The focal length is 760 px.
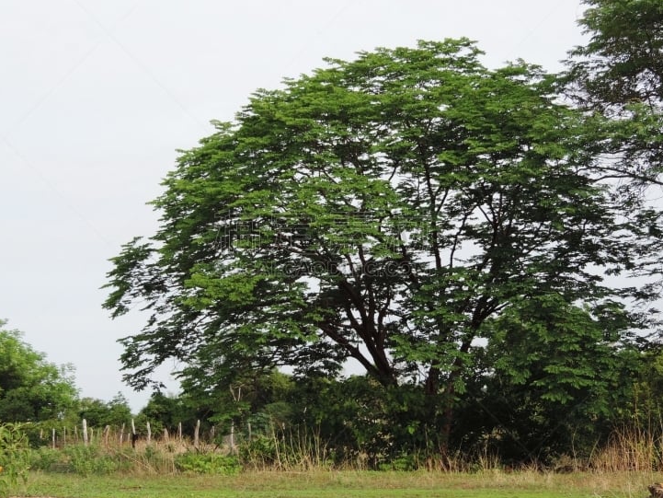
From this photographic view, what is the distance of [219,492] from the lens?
41.3ft

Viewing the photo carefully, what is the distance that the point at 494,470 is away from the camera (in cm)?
1565

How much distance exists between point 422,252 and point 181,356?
23.0 feet

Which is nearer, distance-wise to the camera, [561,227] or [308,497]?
[308,497]

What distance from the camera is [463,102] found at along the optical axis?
18684 mm

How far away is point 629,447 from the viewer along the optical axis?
16948 mm

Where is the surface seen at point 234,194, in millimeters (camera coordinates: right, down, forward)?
(-2354, -1323, 18497)

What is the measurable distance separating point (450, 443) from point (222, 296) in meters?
7.35

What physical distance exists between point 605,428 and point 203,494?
1050 centimetres

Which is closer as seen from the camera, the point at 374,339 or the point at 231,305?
the point at 231,305

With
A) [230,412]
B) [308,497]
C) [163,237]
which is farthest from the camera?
[163,237]

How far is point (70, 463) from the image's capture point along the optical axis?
18.7 m

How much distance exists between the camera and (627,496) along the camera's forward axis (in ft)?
38.1

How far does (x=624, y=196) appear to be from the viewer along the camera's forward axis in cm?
1898

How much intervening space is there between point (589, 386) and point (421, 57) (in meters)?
9.36

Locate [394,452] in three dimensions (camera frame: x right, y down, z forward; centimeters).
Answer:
(152, 488, 1832)

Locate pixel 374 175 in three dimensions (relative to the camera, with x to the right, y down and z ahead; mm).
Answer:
(1102, -1878, 19414)

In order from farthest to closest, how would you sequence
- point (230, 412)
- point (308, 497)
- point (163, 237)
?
point (163, 237)
point (230, 412)
point (308, 497)

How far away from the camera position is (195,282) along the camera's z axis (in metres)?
17.1

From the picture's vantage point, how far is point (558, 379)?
16467mm

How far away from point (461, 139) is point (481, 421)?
728cm

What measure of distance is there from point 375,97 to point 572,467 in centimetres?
988

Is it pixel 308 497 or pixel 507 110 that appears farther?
pixel 507 110
